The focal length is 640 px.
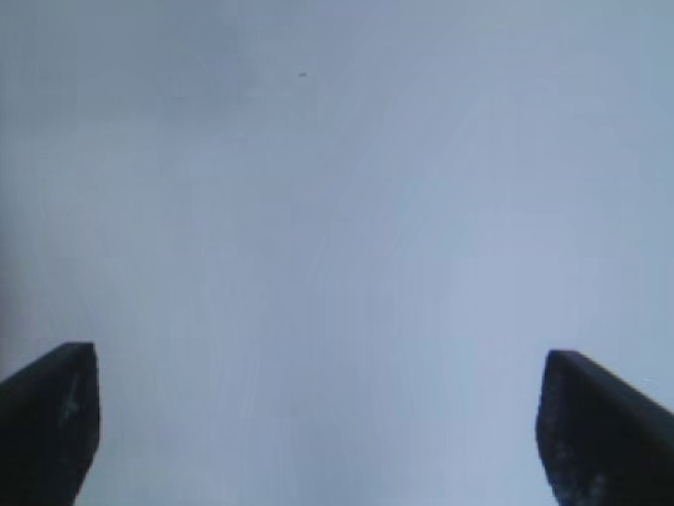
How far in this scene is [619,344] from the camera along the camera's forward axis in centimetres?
29.6

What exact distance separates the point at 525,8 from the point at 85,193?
0.199 m

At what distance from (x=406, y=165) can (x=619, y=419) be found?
189 mm

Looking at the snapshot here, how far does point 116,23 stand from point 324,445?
20.9 centimetres

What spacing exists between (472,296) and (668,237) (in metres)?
0.089

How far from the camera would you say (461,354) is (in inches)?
11.68

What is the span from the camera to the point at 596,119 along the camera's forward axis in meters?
0.270

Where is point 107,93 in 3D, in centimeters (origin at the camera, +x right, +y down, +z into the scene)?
(-9.5, -6.6, 25.9)

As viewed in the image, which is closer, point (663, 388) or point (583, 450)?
point (583, 450)

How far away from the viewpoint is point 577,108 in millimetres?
268

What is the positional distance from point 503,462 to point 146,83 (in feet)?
0.780

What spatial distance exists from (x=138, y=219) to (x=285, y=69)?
0.090m

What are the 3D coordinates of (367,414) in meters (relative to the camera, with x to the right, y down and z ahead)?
(0.015, 0.076, 0.303)

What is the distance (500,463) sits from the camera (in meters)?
0.309

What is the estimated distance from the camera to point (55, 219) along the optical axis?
0.889 feet

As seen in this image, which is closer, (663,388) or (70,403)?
(70,403)

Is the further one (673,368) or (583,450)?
(673,368)

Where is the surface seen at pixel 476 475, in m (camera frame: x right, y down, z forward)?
(0.067, 0.106, 0.310)

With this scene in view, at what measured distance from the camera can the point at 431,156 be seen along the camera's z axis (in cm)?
27.2

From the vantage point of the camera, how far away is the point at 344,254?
0.282 metres

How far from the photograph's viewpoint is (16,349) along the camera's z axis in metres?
0.286
